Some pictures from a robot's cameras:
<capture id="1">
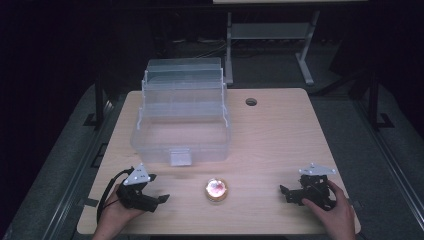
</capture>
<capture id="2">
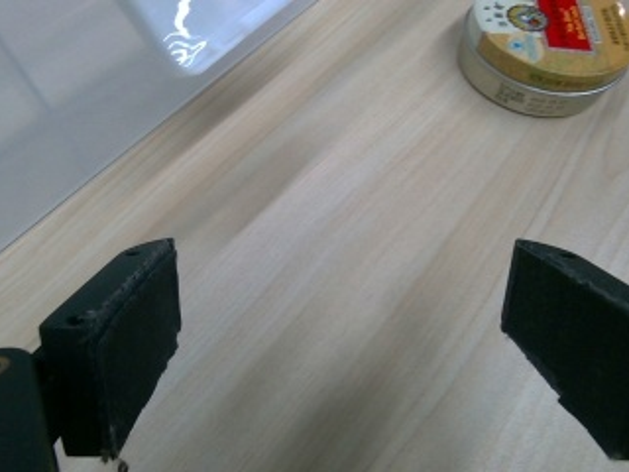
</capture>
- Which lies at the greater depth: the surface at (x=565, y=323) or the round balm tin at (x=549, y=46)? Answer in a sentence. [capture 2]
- Looking at the surface at (x=565, y=323) and the round balm tin at (x=549, y=46), the one further back is the round balm tin at (x=549, y=46).
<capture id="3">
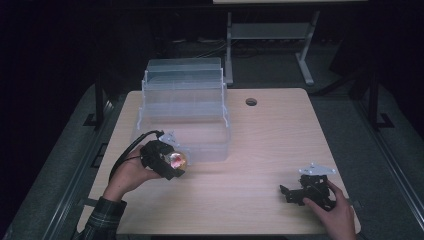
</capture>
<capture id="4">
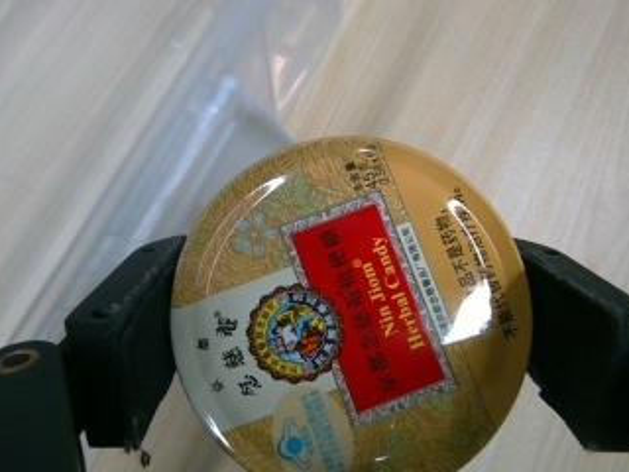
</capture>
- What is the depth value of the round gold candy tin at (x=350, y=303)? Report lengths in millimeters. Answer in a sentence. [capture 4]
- The camera's distance to the round gold candy tin at (x=350, y=303) comes out to 78mm.
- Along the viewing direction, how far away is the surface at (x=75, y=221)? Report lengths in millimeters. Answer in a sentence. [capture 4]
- Seen from the camera, the surface at (x=75, y=221) lies at a depth of 198mm.
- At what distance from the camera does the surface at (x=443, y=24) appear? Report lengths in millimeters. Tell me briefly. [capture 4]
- The camera is separated from the surface at (x=443, y=24) by 224mm.
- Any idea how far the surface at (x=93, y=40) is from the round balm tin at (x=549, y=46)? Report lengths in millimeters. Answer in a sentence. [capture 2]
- From the surface at (x=93, y=40) to the round balm tin at (x=549, y=46) it is 205mm.
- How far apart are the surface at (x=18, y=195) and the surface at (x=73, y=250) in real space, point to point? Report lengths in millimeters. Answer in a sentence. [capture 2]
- distance from the surface at (x=18, y=195) to the surface at (x=73, y=250) is roughly 35mm
